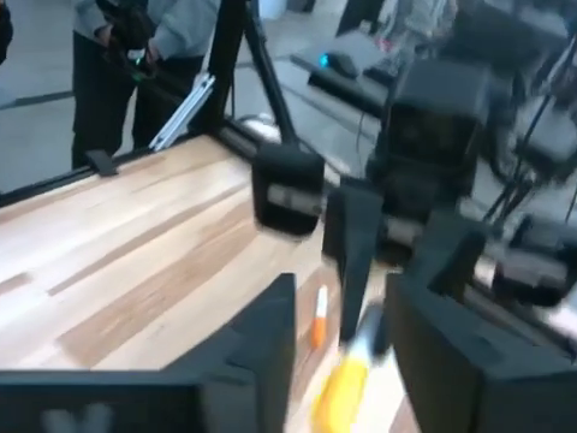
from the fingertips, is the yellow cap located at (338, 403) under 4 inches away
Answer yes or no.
Yes
